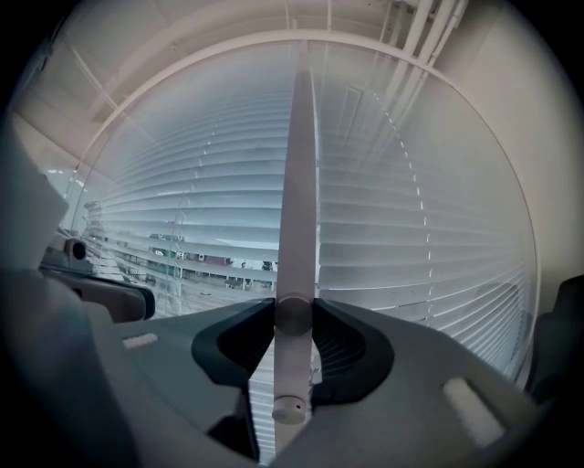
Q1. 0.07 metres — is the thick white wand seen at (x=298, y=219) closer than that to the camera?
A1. no

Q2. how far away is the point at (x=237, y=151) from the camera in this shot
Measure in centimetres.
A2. 18.4

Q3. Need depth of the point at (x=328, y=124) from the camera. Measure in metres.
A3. 0.189

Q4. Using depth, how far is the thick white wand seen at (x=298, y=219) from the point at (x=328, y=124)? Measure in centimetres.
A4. 19.1

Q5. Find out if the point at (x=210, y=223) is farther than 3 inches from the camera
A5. yes

